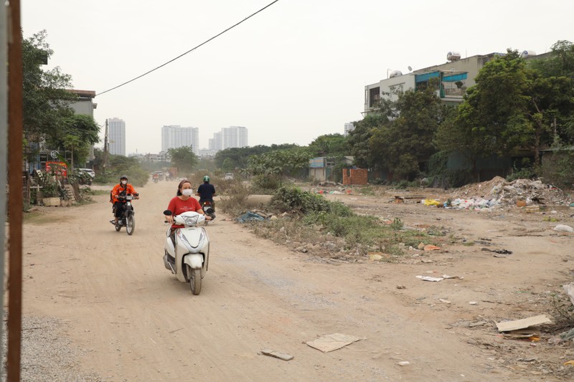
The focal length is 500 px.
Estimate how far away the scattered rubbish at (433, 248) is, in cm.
1141.4
